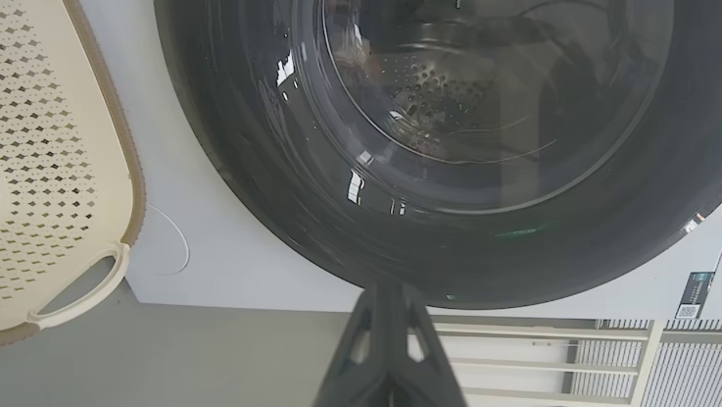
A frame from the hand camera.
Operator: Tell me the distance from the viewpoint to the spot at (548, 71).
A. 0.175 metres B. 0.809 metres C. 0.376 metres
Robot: C.
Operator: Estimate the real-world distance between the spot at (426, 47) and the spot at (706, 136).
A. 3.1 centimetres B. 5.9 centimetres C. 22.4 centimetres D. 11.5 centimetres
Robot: C.
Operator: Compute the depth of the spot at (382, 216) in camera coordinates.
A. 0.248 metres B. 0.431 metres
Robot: B.
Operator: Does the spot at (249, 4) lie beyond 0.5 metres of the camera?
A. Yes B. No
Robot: B.
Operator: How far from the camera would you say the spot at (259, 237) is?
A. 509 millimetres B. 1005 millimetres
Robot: A.
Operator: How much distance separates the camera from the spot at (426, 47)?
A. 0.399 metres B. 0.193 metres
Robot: A.
